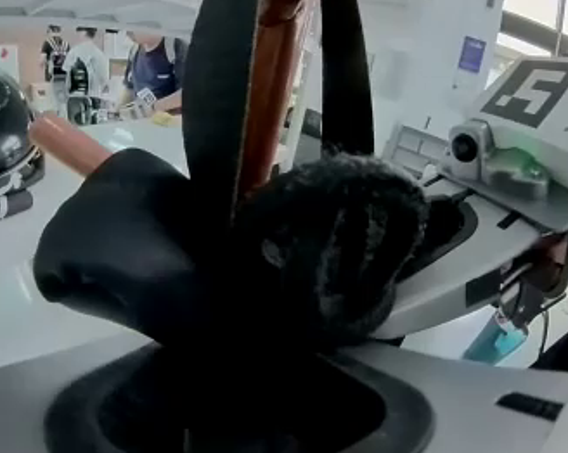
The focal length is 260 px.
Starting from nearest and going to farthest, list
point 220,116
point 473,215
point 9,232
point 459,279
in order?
point 220,116
point 459,279
point 473,215
point 9,232

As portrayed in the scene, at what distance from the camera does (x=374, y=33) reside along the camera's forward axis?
11.242 feet

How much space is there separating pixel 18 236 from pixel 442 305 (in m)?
0.554

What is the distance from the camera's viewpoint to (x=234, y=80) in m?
0.079

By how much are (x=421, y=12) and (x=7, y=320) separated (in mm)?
5087

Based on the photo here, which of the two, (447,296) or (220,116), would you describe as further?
(447,296)

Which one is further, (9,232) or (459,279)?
(9,232)

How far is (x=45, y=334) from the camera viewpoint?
247 mm

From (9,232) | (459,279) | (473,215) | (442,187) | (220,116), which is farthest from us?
(9,232)

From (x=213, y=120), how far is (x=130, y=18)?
1.025 metres

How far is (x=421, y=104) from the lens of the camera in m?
3.725

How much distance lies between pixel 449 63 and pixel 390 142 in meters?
1.578

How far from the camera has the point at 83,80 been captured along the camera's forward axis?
2.450 m

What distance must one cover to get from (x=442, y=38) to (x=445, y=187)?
4761 mm

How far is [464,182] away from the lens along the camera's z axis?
0.502 feet

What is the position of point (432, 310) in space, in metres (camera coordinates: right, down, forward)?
(0.068, 0.039, 0.114)

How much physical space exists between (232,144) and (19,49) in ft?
20.741

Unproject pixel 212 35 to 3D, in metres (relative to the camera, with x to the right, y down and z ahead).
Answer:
(-0.023, -0.067, 0.076)

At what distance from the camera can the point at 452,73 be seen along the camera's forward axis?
341.0cm

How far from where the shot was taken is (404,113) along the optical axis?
3.828 meters

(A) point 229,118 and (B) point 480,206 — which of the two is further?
(B) point 480,206

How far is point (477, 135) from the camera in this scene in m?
0.137

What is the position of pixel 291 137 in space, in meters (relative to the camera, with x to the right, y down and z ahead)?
(0.039, -0.380, 1.084)
